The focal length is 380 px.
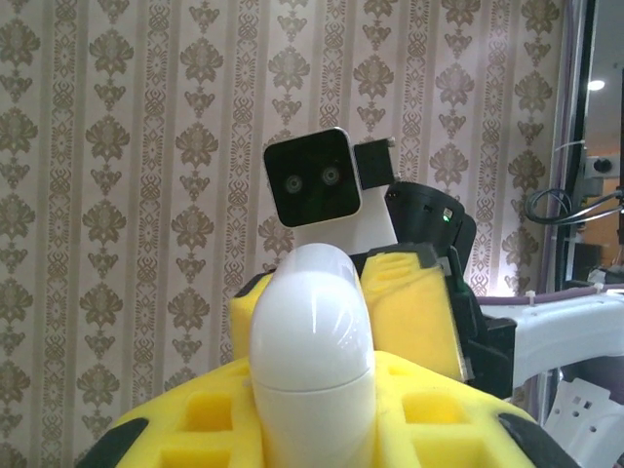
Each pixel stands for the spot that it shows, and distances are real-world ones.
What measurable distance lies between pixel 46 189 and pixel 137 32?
0.949ft

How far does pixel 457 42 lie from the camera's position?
63.7 cm

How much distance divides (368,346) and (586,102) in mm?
753

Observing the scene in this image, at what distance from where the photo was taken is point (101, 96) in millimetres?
598

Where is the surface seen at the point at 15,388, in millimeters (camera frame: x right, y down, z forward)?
(-489, 250, 612)

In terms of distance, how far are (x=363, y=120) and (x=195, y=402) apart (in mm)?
613

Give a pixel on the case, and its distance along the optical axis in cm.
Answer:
(312, 341), 5.8 cm

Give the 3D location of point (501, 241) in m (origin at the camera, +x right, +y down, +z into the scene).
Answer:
(0.325, 0.012, 0.660)

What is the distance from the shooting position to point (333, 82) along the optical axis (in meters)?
0.62

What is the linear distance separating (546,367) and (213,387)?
333 mm

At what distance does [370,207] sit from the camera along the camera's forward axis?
183mm

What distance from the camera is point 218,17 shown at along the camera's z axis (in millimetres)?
605

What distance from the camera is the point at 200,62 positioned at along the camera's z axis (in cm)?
60.7

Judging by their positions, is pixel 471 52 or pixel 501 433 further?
pixel 471 52

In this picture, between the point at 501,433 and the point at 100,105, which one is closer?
the point at 501,433

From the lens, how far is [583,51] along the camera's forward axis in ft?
2.05

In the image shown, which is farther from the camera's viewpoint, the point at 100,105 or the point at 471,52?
the point at 471,52

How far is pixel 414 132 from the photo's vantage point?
64.0 cm
